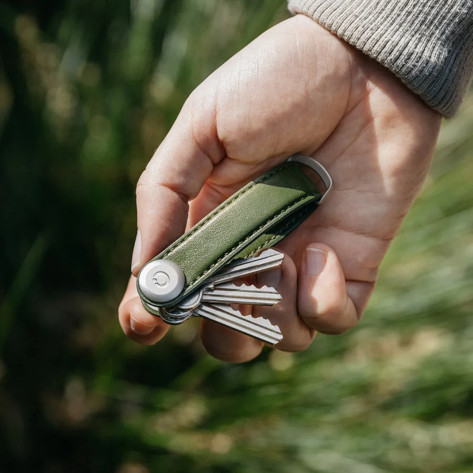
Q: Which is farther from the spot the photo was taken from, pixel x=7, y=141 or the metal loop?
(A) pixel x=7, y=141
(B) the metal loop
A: A
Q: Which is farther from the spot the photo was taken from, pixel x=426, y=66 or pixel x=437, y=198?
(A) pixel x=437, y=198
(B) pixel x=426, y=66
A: A
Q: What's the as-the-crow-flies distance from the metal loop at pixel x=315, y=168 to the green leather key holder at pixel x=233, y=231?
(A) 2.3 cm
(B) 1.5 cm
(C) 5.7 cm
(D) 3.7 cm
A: C
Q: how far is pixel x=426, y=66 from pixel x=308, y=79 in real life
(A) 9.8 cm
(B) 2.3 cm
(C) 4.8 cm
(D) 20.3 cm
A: C
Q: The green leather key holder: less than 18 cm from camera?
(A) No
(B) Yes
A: A
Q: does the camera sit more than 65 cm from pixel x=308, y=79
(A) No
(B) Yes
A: A
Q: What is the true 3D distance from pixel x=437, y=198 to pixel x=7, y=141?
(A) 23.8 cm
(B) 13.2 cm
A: A
